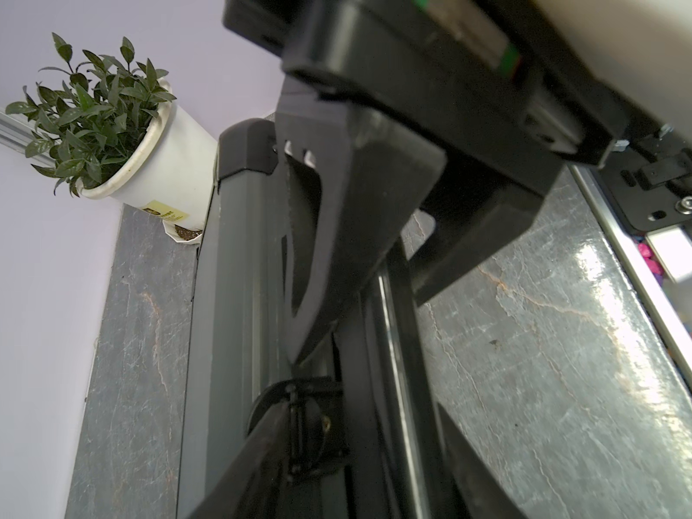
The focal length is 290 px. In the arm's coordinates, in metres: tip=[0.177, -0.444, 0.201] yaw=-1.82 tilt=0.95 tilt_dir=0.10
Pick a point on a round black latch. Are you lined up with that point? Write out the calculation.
Round black latch: at (304, 427)
Going straight down, the gripper lands at: (350, 420)
Gap right in the picture ≈ -0.006 m
Gap up in the picture ≈ -0.001 m
Picture right, in the arm's axes = (cos(yaw), sin(yaw)) = (cos(-1.82), sin(-1.82)) = (-0.247, -0.969)
Picture up, in the arm's axes = (-sin(yaw), cos(yaw)) = (0.969, -0.247)
Move = gap right · picture right + gap up · picture up = -0.006 · (-0.247, -0.969) + (-0.001) · (0.969, -0.247) = (0.001, 0.006) m
New position = tip + move = (0.177, -0.444) + (0.001, 0.006) = (0.178, -0.438) m
Distance to move = √(0.001² + 0.006²) = 0.006 m
Lined up (within 0.02 m)? 0.006 < 0.02, so yes
